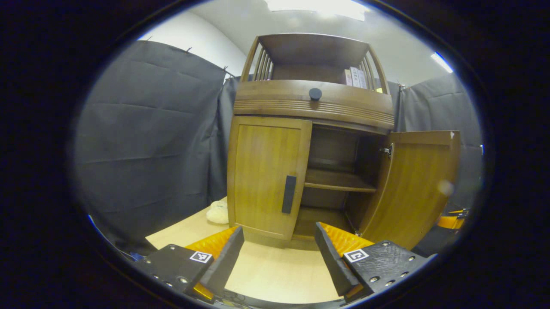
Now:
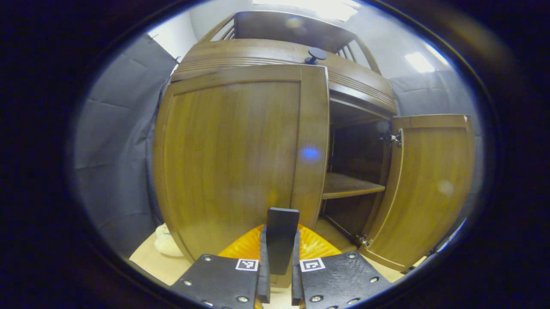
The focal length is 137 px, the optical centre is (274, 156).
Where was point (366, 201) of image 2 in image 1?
[366, 199]
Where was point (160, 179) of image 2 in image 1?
[230, 167]
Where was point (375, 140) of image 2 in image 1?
[377, 149]
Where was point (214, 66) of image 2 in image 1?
[257, 106]
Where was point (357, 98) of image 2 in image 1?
[351, 121]
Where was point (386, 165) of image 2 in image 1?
[380, 172]
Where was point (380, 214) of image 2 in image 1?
[370, 212]
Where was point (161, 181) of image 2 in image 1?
[231, 168]
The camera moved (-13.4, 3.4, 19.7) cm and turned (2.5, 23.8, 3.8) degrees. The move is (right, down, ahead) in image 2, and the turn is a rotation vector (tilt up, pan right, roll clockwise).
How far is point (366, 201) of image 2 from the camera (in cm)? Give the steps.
In image 1: (366, 199)
Lens distortion: too large to triangulate
Depth by eye ≈ 37.4 cm
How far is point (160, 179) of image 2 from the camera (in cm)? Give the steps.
In image 1: (230, 167)
Lens distortion: too large to triangulate
Depth by eye ≈ 18.3 cm
